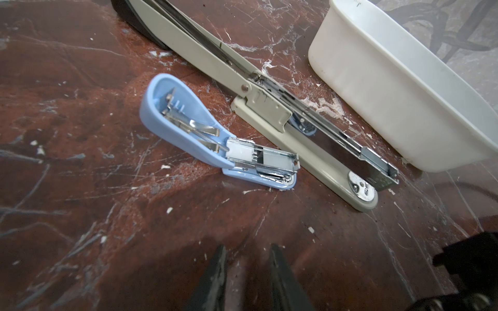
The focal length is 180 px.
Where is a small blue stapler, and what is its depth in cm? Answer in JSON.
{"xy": [175, 115], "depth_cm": 9.2}
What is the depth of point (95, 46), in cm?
13.3
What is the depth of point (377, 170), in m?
0.131
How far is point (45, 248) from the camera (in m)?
0.077
